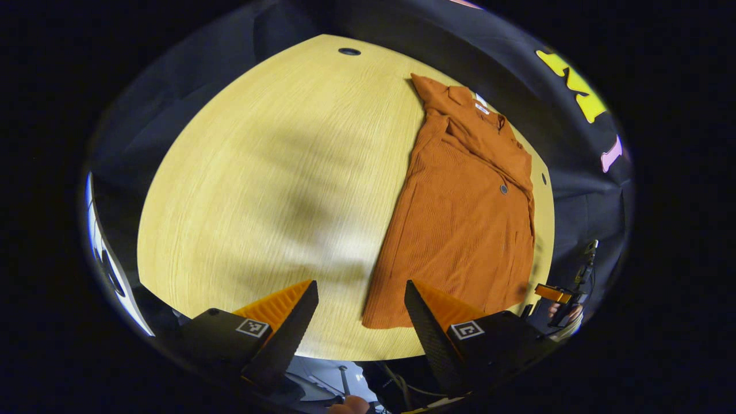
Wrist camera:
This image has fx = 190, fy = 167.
- How much further away from here is the point at <424, 156> than the point at <445, 270>? Reply in plain English.
- Behind the point at <445, 270>, at a greater camera distance, sits the point at <424, 156>, by 0.034 m.
- Could you estimate how far the point at <265, 110> is from the camera? Reply in plain English.
- Along the camera's viewing axis, the point at <265, 110> is 0.191 m out.
- Estimate depth: the point at <425, 122>. Reply in plain English.
- Seen from the camera, the point at <425, 122> lies at a depth of 0.264 m.
- How far away does the point at <257, 302> sit from the point where this was shot? Reply in plain English.
- The camera's distance to the point at <257, 302> comes out to 0.093 m.
- What is the depth value of the point at <371, 296>? Reply in plain English.
- The point at <371, 296> sits 0.175 m from the camera.
